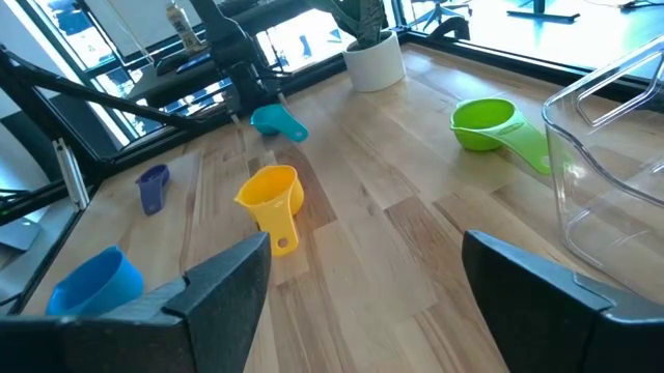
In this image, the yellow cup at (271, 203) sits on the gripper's left.
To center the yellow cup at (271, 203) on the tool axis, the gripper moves 0.077 metres left and 0.077 metres down.
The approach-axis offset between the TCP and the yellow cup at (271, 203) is 0.210 metres.
